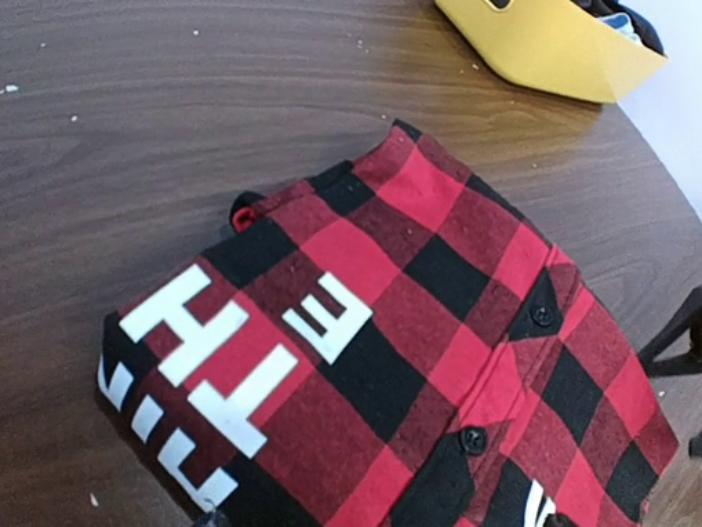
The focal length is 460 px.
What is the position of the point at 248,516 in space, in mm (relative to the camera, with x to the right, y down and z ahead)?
(-35, 82, 134)

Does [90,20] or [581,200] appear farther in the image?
[581,200]

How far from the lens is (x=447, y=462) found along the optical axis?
6.32 inches

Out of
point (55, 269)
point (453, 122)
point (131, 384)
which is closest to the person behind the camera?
point (131, 384)

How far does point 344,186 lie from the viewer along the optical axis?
235mm

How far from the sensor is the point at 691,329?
0.264m

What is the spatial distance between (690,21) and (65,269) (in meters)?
0.800

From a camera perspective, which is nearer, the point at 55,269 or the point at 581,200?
the point at 55,269

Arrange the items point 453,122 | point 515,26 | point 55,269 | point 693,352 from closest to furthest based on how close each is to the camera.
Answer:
1. point 55,269
2. point 693,352
3. point 453,122
4. point 515,26

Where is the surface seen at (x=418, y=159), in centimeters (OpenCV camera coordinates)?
(3.7, -5.8, 25.3)

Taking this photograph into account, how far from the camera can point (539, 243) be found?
0.241 m

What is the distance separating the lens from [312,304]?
0.178m

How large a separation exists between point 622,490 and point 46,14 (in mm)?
492

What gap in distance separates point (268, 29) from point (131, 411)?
0.305 m

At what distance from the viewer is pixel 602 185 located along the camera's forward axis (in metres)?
0.422

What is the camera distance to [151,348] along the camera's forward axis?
14.1cm

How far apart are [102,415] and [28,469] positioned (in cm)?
3.9

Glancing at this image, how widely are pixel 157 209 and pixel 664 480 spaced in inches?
14.58

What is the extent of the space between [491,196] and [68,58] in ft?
0.924

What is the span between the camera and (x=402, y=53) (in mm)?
393

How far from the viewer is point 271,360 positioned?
15.4cm

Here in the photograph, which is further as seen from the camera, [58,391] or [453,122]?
[453,122]

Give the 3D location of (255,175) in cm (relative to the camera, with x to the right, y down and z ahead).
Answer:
(-5.3, -4.9, 25.4)
